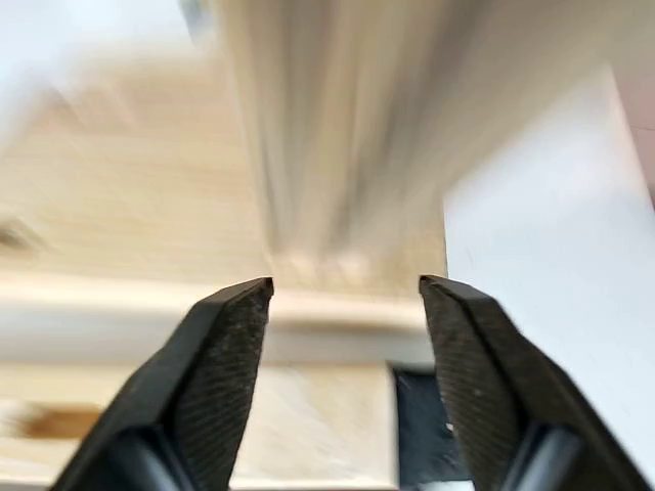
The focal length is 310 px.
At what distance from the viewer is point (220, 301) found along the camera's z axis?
74 millimetres

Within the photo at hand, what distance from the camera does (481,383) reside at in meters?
0.063

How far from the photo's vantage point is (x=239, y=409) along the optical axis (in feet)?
0.247

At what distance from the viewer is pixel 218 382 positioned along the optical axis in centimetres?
6.5

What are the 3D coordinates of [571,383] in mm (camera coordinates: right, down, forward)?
(44, 22, 58)

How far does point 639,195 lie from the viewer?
0.570 ft

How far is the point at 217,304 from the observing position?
0.239ft

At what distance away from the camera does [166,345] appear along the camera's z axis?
0.202 feet

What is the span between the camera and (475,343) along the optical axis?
0.213 feet

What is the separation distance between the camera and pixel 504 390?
0.187ft

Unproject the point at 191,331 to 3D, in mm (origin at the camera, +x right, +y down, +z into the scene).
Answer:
(-30, 14, 64)

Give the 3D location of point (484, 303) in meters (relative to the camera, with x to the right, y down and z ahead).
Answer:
(0.035, 0.009, 0.072)
